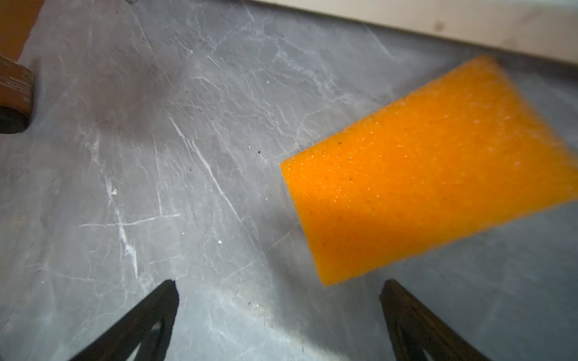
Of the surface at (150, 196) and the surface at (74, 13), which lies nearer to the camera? the surface at (150, 196)
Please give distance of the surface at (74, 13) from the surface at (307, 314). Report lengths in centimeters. 51.5 centimeters
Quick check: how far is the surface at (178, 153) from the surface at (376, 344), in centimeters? 19.2 centimeters
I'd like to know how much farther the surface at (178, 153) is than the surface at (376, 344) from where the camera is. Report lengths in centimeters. 7.7 centimeters
